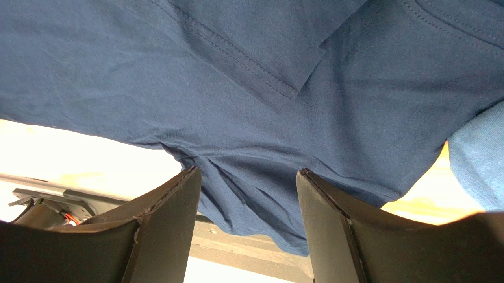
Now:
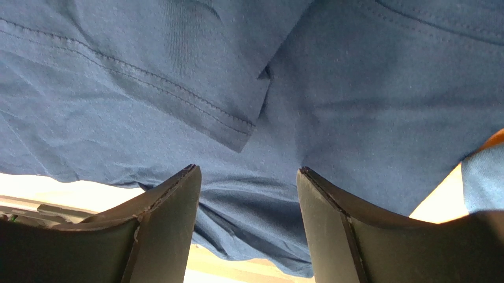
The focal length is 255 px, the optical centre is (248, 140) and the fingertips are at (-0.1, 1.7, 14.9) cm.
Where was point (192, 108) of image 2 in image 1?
[245, 70]
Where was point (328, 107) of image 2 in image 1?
[356, 83]
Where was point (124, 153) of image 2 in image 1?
[158, 111]
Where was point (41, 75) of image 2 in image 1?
[108, 23]
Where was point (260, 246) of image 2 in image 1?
[266, 218]
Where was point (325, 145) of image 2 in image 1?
[347, 118]
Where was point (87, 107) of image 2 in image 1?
[139, 60]
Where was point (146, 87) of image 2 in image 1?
[209, 45]
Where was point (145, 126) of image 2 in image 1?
[190, 85]
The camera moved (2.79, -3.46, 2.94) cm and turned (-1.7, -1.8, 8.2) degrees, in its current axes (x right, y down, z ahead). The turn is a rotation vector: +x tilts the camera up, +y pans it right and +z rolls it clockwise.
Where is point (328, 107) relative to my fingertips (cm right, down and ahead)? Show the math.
In image 1: (356, 83)
Lens distortion: small
With the camera's turn undone = (356, 83) rotated by (1.7, 1.8, -8.2) degrees = (356, 58)
Parallax in y = 58 - 107 = -49 px
Pixels from centre = 58 - 140 = -82 px
Depth = (focal length * move down - pixels from centre * move ahead) / parallax = (255 * (-3.46) - (-82) * 2.94) / (-49) = (-882.3 - (-241.08)) / (-49) = -641.22 / (-49) = 13.1 cm
Right of the camera = (x - centre x) * depth / focal length = (328 - 248) * 13.1 / 255 = 4.1 cm
Down from the camera = (y - centre y) * depth / focal length = (107 - 140) * 13.1 / 255 = -1.7 cm
Offset = (right, down, depth) - fingertips = (4.1, -1.7, 13.1) - (-0.1, 1.7, 14.9) = (4.2, -3.4, -1.8) cm
If I closed now, would that point be between the fingertips? no
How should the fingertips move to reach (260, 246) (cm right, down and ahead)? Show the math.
In image 1: (266, 218)
Lens distortion: small
With the camera's turn undone = (266, 218) rotated by (1.7, 1.8, -8.2) degrees = (284, 206)
Parallax in y = 206 - 246 = -40 px
Pixels from centre = 206 - 140 = 66 px
Depth = (focal length * move down - pixels from centre * move ahead) / parallax = (255 * (-3.46) - 66 * 2.94) / (-40) = (-882.3 - 194.04) / (-40) = -1076.34 / (-40) = 26.9 cm
Right of the camera = (x - centre x) * depth / focal length = (260 - 248) * 26.9 / 255 = 1.3 cm
Down from the camera = (y - centre y) * depth / focal length = (246 - 140) * 26.9 / 255 = 11.2 cm
Offset = (right, down, depth) - fingertips = (1.3, 11.2, 26.9) - (-0.1, 1.7, 14.9) = (1.4, 9.5, 12.0) cm
If I closed now, would that point be between the fingertips? no
